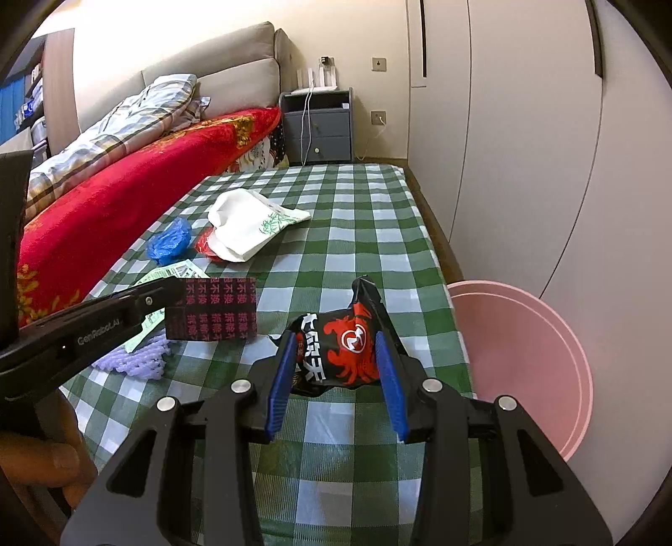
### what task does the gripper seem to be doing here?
picking up a snack packet

### What's the z-distance of the spot at pixel (356,113) from the camera?
1294 mm.

### I'm trying to figure out if the pink bin at (525,357) or the spot at pixel (436,355) is closer to the camera. Which?
The spot at pixel (436,355) sits closer.

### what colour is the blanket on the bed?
red with gold patterns

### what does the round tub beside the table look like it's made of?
It looks like it's made of plastic.

